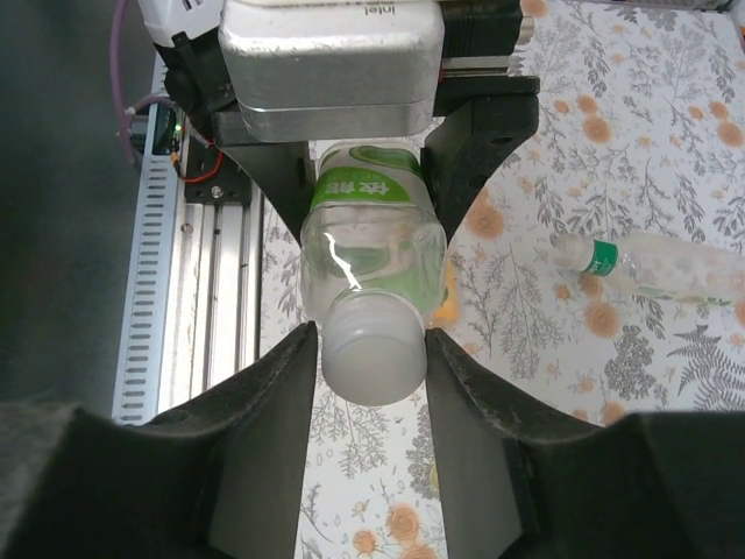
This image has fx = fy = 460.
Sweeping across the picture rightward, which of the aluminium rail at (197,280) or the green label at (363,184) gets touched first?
the aluminium rail
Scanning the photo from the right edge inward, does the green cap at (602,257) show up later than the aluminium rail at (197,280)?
no
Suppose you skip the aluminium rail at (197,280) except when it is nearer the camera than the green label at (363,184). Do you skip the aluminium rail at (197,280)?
yes
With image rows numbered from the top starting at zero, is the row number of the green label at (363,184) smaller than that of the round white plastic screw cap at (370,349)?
yes
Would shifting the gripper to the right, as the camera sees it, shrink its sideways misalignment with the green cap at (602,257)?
yes
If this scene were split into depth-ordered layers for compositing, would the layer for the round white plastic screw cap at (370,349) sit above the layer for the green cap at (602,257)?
yes
